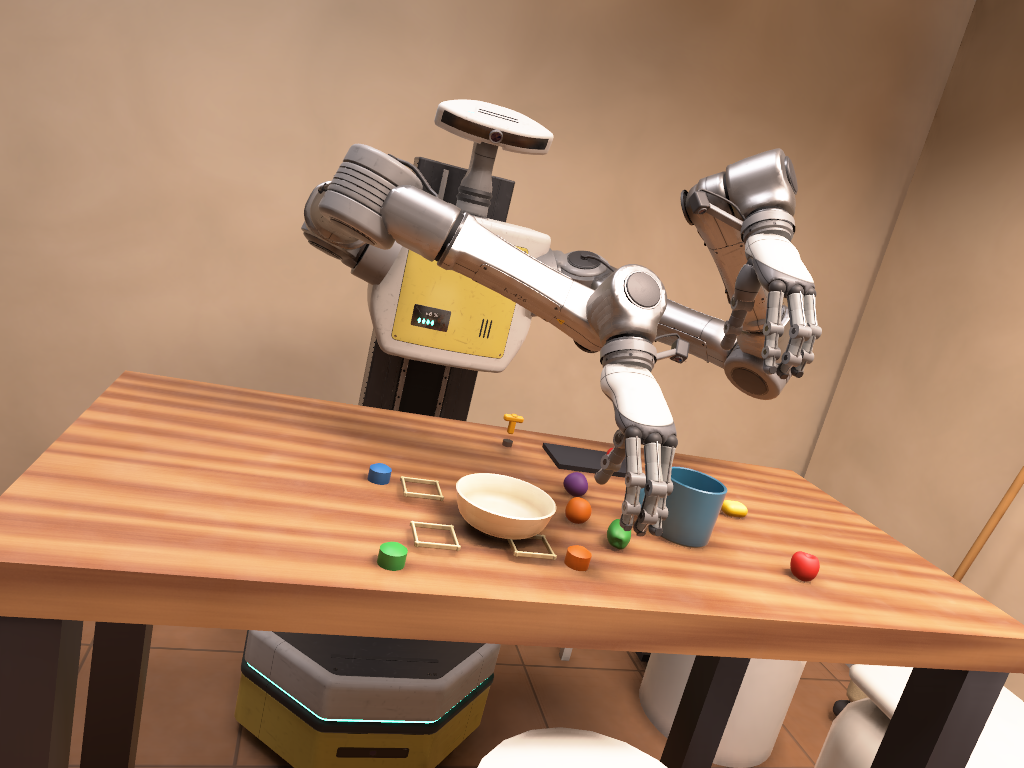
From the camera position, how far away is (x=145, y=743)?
4.572 ft

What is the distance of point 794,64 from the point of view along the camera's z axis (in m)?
2.233

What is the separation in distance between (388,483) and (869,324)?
2138mm

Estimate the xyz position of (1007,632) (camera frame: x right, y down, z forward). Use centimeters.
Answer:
(62.9, 31.5, 89.9)

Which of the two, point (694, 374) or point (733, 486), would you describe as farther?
point (694, 374)

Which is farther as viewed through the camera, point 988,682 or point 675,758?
point 675,758

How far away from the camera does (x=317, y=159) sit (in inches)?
78.13

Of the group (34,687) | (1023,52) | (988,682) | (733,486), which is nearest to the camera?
(34,687)

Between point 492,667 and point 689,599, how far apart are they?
90.1cm

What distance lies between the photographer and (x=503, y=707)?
1738 mm

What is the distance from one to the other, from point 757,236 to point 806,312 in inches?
4.77

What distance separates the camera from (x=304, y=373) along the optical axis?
7.051ft

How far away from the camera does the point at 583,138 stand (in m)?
2.143

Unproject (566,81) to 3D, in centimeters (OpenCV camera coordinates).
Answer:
(16.0, -89.0, 208.3)

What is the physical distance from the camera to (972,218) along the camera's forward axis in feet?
7.041

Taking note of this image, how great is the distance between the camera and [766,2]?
2155 mm

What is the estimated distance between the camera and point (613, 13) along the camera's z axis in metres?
2.059

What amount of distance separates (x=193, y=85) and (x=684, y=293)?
5.183ft

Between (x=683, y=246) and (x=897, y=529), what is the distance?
1.119 m

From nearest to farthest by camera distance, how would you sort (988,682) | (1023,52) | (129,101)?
(988,682)
(129,101)
(1023,52)

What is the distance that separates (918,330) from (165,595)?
91.82 inches

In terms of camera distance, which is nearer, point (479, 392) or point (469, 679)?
point (469, 679)

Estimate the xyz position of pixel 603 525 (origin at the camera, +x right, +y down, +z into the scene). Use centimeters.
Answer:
(11.9, 18.4, 92.2)
